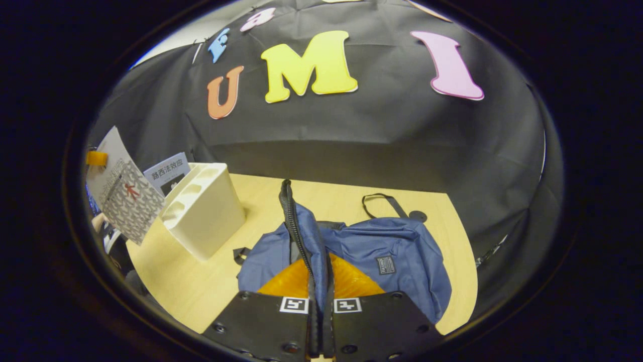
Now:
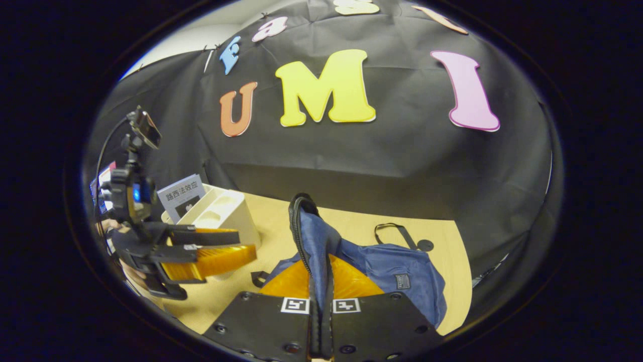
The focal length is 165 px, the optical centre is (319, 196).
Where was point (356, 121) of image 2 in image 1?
[339, 92]
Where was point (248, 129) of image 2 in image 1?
[234, 110]
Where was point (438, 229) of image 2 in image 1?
[431, 203]
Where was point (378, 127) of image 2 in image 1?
[361, 97]
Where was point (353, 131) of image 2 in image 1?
[336, 101]
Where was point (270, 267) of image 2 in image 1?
[252, 242]
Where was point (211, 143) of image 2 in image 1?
[198, 128]
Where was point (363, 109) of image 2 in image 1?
[346, 80]
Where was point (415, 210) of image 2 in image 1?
[404, 181]
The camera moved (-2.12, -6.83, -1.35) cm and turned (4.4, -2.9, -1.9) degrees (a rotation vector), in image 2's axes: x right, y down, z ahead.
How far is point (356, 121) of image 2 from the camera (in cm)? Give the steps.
Match in image 1: (339, 92)
Lens distortion: too large to triangulate
Depth by eye: about 45.5 cm
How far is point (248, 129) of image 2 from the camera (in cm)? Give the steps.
Match in image 1: (234, 110)
Lens distortion: too large to triangulate
Depth by eye: about 64.6 cm
